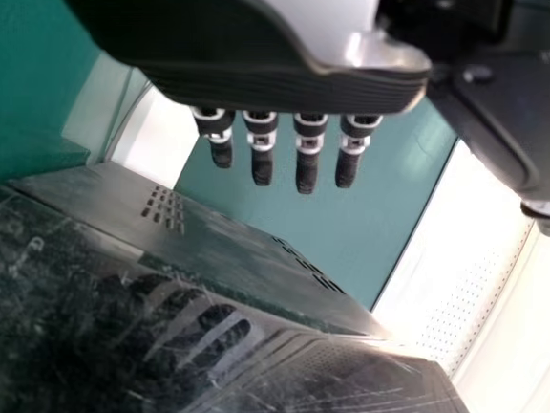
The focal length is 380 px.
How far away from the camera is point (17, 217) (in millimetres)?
129

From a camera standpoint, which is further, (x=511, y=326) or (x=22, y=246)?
(x=511, y=326)

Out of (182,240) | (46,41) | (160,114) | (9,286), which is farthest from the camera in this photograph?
(160,114)

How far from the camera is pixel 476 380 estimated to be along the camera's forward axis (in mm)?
867

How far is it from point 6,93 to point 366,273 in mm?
779

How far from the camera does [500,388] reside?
2.584 feet

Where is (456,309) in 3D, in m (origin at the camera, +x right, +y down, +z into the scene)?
(0.488, 0.282, 0.904)

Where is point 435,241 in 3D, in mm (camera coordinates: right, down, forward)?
(391, 87, 849)

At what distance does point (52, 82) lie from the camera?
18.2 centimetres

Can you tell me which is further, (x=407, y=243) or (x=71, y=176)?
(x=407, y=243)

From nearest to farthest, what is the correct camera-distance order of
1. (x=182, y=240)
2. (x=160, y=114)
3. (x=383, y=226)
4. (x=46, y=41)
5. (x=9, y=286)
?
(x=9, y=286) < (x=46, y=41) < (x=182, y=240) < (x=160, y=114) < (x=383, y=226)

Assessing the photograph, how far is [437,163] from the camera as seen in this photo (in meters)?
0.838

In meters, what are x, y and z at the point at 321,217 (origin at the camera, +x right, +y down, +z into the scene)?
(0.095, 0.023, 0.757)

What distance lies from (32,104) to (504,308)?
1158 millimetres

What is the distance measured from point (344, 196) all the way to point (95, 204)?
24.18 inches

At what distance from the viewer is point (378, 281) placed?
0.825 metres

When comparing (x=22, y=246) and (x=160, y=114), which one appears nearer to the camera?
(x=22, y=246)

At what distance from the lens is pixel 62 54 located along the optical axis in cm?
17.7

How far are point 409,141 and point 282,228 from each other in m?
0.356

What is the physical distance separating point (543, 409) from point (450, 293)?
393 millimetres

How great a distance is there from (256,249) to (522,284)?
3.183ft

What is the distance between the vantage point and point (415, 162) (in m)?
0.815

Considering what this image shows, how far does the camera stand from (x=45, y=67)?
0.535 feet
